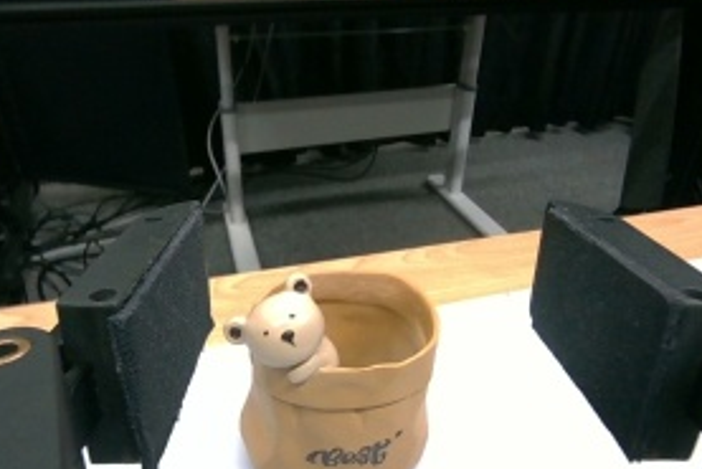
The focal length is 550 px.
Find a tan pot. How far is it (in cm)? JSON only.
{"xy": [343, 386], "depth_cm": 20.5}
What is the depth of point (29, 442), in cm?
5.7
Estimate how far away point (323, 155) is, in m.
2.203
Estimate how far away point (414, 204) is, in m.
1.899
